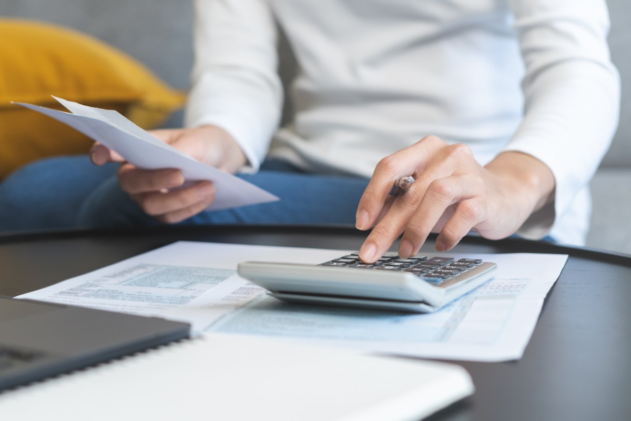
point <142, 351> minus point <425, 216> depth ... -16.9 cm
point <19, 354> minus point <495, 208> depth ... -26.1 cm
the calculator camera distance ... 63.5 cm
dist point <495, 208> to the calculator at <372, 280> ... 22.3 cm
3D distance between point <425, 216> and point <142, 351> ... 26.1 cm
